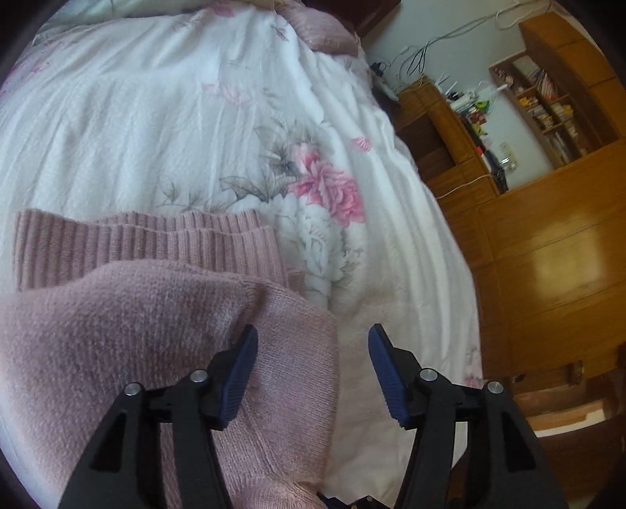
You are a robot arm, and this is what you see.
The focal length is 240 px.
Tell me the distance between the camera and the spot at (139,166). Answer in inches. ~6.2 inches
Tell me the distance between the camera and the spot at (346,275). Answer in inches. ~10.3 inches
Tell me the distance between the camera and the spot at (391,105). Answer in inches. ~55.2 inches
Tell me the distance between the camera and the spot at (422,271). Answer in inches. ~15.1 inches
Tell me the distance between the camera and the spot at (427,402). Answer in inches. ~2.5 inches
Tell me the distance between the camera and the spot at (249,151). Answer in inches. ~9.1 inches
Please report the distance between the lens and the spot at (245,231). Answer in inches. ~7.5 inches
